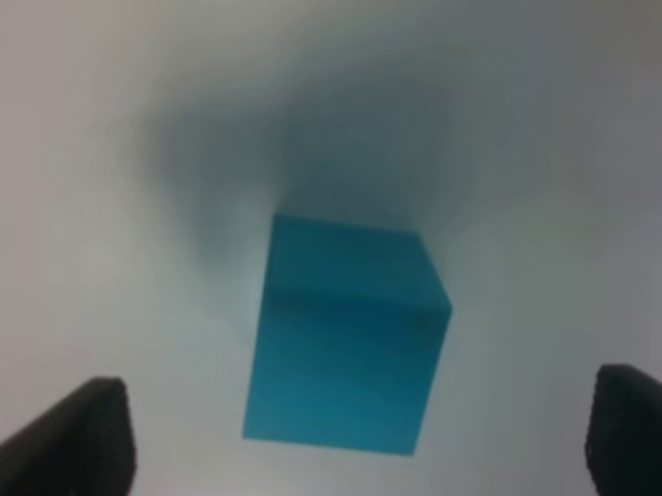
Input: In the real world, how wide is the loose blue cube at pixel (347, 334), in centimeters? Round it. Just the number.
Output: 4
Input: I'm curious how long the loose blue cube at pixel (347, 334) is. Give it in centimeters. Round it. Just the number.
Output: 6
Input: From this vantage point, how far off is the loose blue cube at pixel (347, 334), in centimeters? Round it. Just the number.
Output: 13
